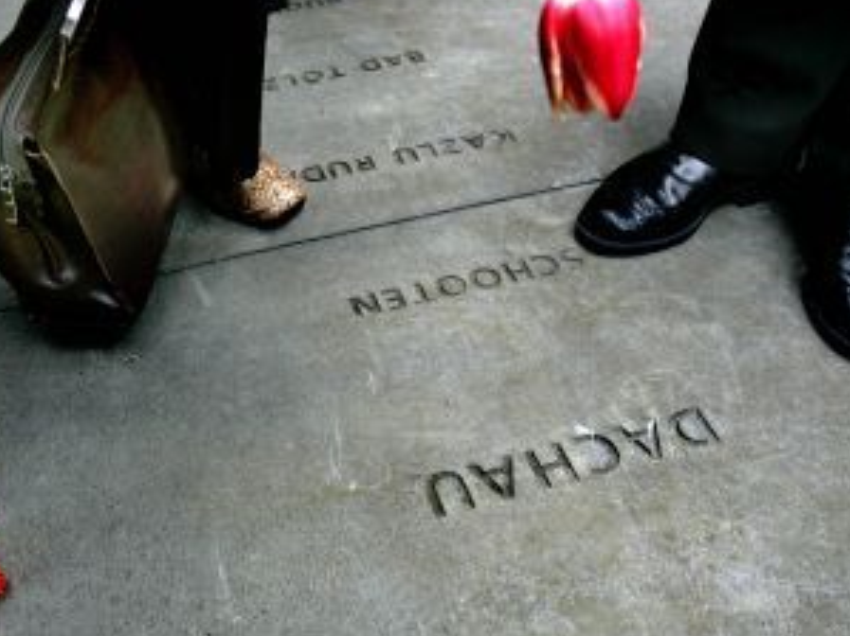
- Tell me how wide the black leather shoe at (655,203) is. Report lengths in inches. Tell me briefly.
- Looks like 4.1 inches.
